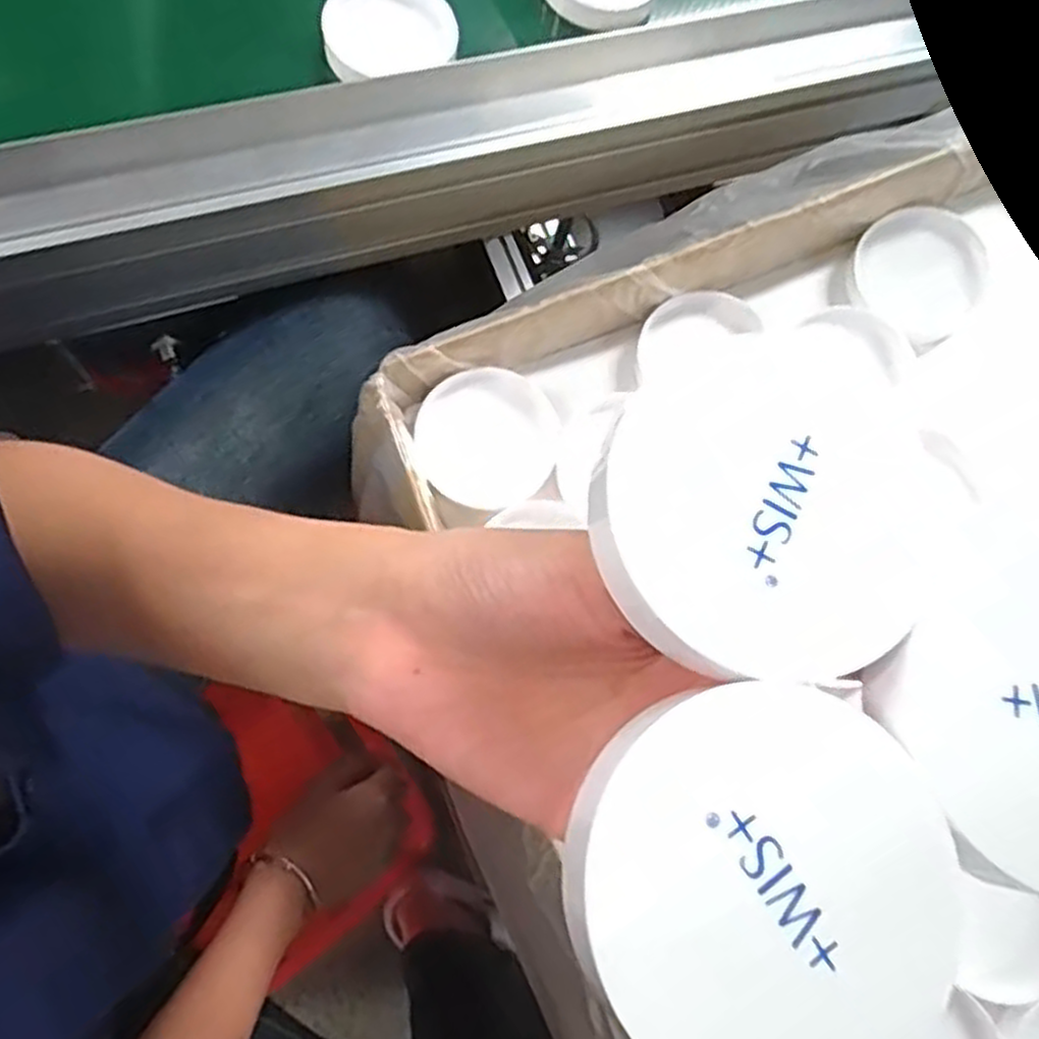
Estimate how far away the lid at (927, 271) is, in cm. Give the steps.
Opposite edges: (867, 228), (973, 313)
True size ≈ 8.0 cm
Size in the image = √((973 - 867)² + (313 - 228)²) = 136 px
Focal length ≈ 800 px
Depth = focal length × true size / size in the image = 800 × 8.0 / 136 = 47.1 cm
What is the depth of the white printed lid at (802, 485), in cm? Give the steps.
Opposite edges: (588, 504), (969, 504)
True size ≈ 8.3 cm
Size in the image = 969 - 588 = 381 px
Depth = focal length × true size / size in the image = 800 × 8.3 / 381 = 17.4 cm
